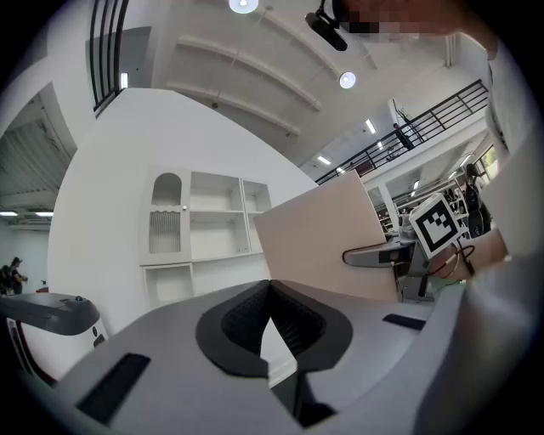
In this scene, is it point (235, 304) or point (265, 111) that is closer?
point (235, 304)

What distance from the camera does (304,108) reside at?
12.349ft

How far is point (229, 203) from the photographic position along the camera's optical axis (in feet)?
3.774

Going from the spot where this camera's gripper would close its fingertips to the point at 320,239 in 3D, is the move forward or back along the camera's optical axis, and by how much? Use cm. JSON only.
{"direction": "forward", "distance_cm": 11.2}

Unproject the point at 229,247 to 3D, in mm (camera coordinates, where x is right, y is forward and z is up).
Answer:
(-352, 1013, -247)

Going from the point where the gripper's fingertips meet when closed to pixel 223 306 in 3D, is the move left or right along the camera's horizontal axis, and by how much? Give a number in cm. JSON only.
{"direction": "left", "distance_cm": 3.6}

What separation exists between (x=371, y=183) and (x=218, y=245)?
4469 mm

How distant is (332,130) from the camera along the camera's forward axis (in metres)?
4.260

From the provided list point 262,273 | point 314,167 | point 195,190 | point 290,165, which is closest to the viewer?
point 195,190

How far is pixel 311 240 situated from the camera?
0.228m

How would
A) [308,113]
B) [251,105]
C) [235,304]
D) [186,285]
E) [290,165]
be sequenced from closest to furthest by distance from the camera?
[235,304], [186,285], [290,165], [251,105], [308,113]

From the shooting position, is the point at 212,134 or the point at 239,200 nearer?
the point at 239,200

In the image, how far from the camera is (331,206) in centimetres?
21.5

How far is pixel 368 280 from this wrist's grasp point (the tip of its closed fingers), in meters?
0.167

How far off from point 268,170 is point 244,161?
1.129 feet

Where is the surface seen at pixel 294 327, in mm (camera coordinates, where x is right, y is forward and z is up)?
(16, 74, -78)

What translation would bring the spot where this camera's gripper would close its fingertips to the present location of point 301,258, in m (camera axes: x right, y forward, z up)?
(0.047, 0.121, -0.024)

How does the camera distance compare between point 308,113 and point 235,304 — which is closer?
point 235,304

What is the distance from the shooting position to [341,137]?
4600 millimetres

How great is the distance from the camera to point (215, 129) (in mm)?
1347

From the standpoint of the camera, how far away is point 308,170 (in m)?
5.363

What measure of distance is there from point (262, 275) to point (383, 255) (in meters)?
1.090

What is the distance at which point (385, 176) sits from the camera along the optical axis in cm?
300.7

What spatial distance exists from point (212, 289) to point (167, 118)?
1816 mm

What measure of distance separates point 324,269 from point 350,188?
6.00 inches

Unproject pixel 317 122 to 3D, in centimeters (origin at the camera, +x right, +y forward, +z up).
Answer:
(176.5, 414.6, 368.3)

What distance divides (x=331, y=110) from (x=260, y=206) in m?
5.202
